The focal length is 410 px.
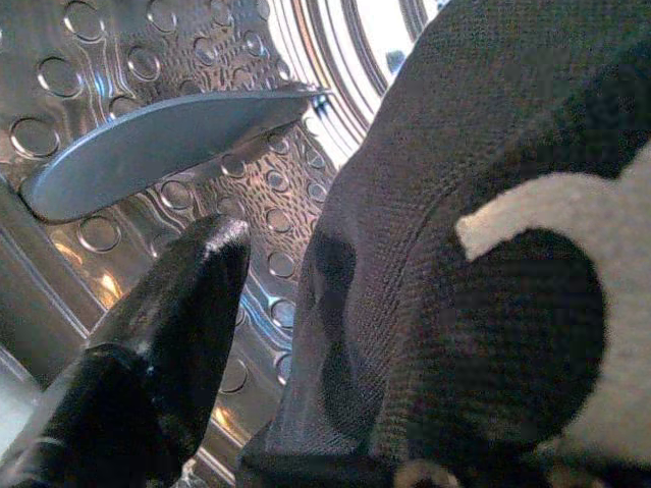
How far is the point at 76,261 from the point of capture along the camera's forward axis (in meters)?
0.233

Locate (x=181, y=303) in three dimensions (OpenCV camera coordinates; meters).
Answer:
(-0.022, 0.009, 0.065)

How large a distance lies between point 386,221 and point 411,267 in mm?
11

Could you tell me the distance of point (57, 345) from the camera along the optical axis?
18.7cm

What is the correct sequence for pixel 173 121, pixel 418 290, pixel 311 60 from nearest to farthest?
pixel 418 290 < pixel 173 121 < pixel 311 60

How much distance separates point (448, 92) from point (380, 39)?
0.438 m

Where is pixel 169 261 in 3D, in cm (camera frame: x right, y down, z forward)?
(-2.7, 0.3, 7.2)

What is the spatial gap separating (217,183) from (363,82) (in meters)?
0.221

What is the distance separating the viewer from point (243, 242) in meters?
0.097

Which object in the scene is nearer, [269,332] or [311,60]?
[269,332]

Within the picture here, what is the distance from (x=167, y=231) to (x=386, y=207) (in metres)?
0.258

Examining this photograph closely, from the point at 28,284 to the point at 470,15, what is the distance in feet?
0.705

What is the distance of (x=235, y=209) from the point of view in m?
0.358

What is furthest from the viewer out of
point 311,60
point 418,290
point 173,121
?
point 311,60

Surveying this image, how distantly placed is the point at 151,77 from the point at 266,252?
16.3 cm

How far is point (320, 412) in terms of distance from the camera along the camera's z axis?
8.6cm

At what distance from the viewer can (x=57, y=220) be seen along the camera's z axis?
0.768 feet

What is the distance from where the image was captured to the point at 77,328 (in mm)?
204

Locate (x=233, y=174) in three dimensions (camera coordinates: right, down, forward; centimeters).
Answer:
(-8.0, -6.1, 36.5)

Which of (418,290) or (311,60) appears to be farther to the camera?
(311,60)

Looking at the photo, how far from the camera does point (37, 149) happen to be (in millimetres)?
243

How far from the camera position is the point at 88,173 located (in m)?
0.234
